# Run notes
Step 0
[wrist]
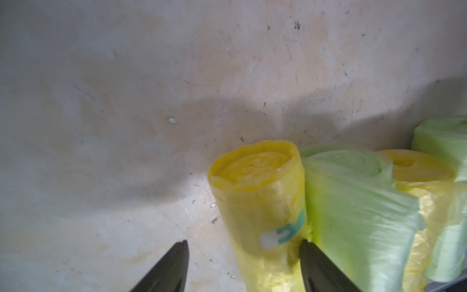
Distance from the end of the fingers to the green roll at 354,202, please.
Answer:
64 mm
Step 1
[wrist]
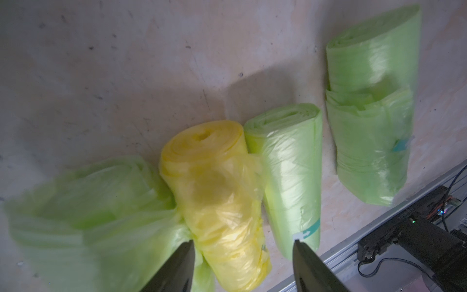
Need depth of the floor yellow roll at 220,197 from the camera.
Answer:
90 mm
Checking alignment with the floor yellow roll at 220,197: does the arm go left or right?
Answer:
left
